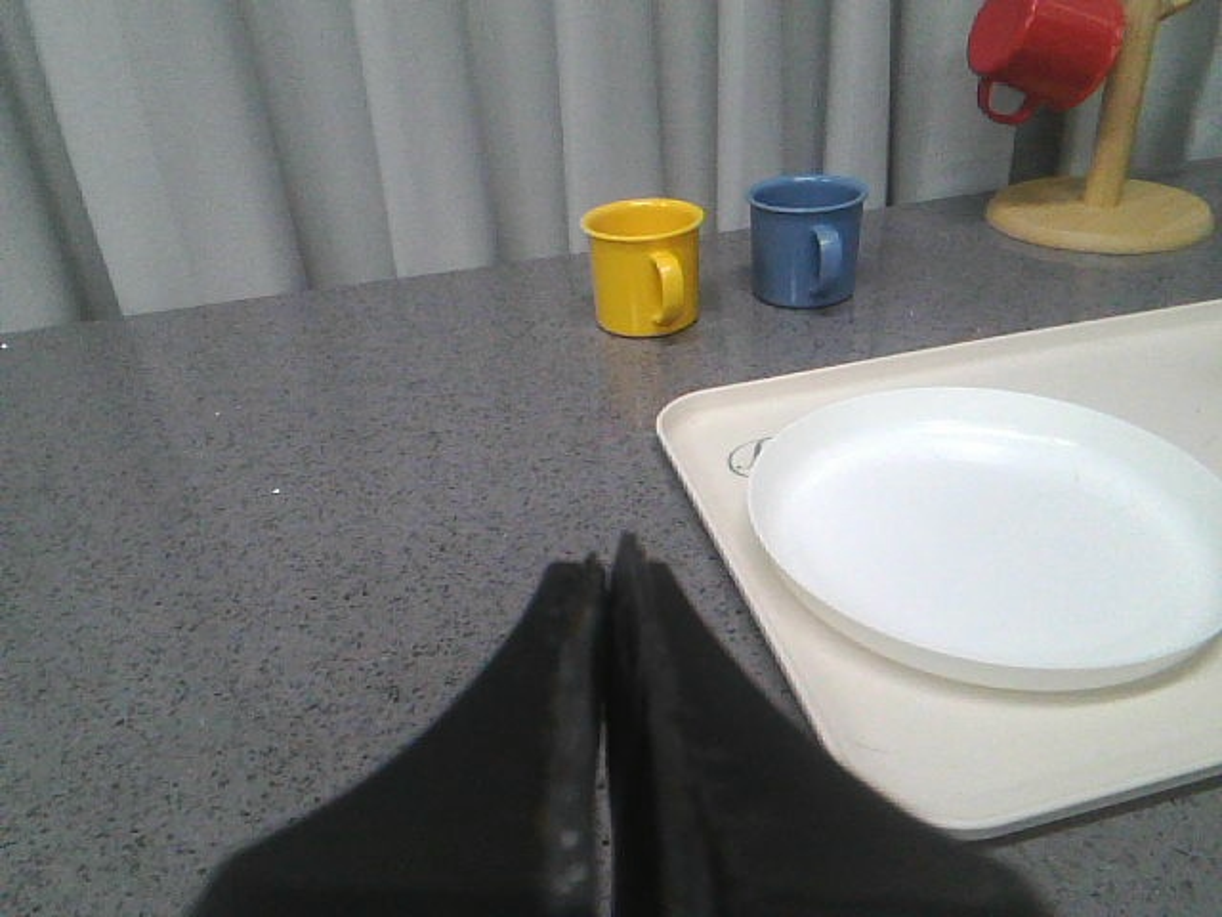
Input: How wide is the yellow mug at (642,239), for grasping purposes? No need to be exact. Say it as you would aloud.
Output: Seven centimetres
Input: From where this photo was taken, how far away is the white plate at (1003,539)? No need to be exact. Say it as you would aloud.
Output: Thirty-nine centimetres
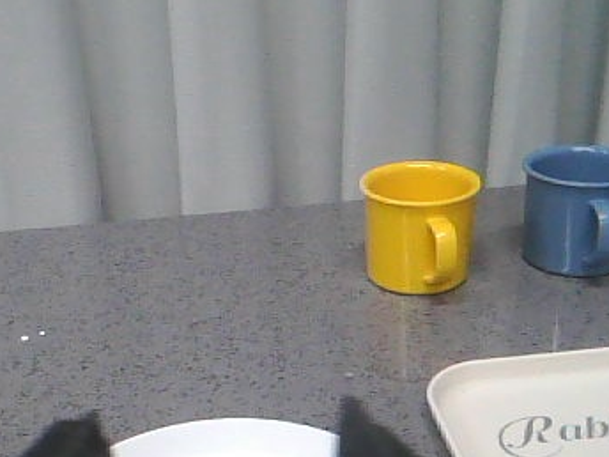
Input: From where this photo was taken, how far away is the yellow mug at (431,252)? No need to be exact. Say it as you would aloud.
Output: Fifty-six centimetres
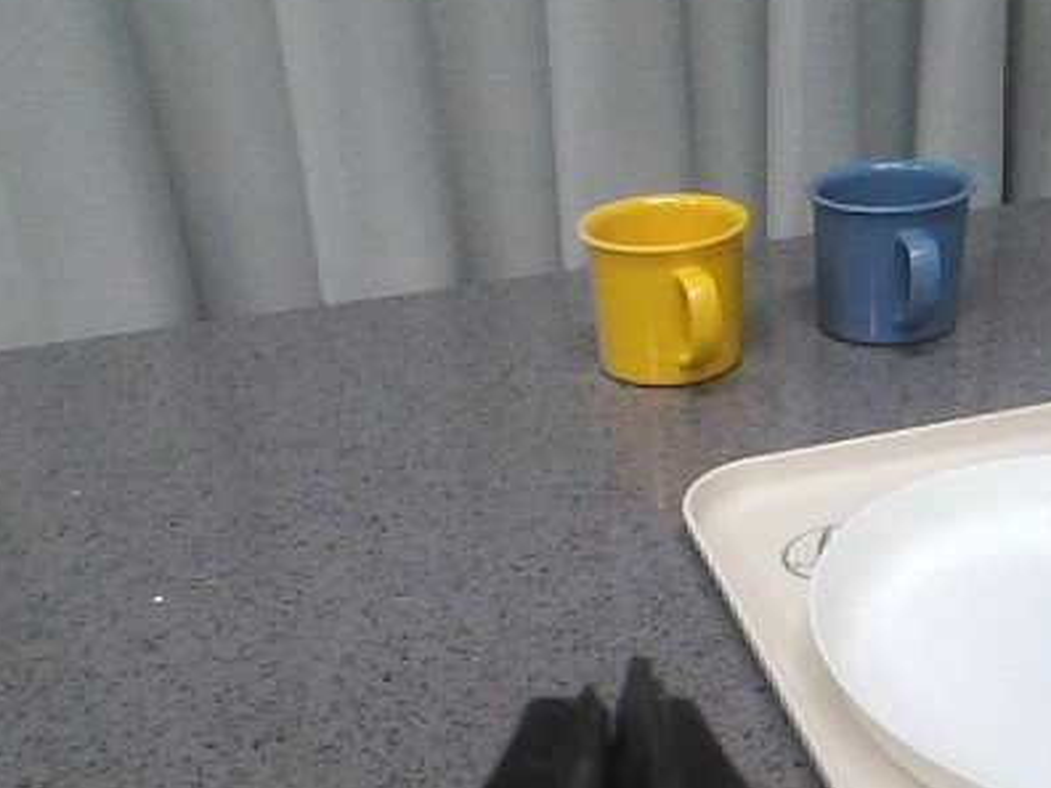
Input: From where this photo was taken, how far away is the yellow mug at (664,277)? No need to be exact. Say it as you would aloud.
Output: Fifty-seven centimetres
